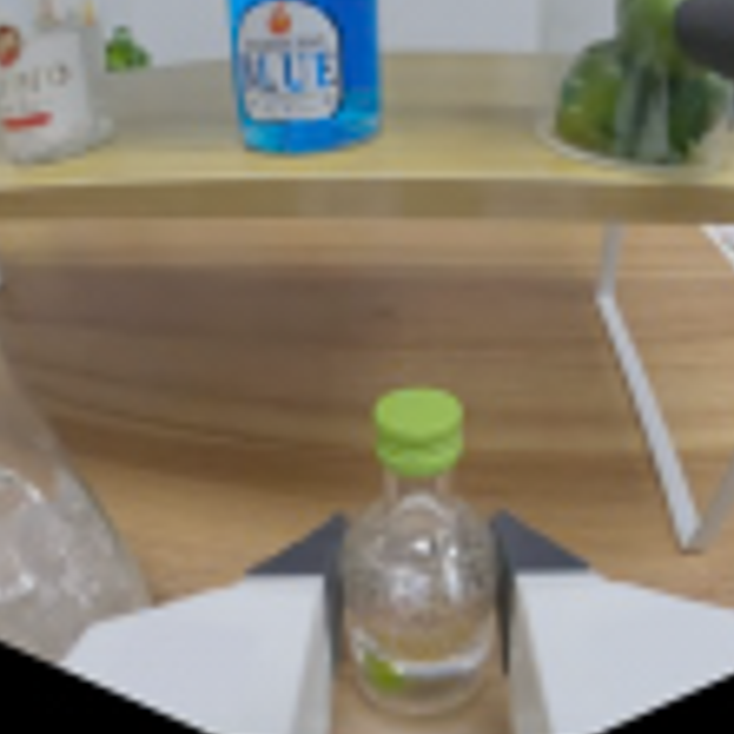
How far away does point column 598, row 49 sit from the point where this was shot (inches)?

4 in.

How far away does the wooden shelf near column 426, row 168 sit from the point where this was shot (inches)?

5 in.

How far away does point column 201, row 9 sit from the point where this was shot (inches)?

65 in.

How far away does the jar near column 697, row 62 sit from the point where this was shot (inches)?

3 in.

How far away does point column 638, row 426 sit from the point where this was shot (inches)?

11 in.

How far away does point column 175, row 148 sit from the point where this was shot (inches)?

6 in.

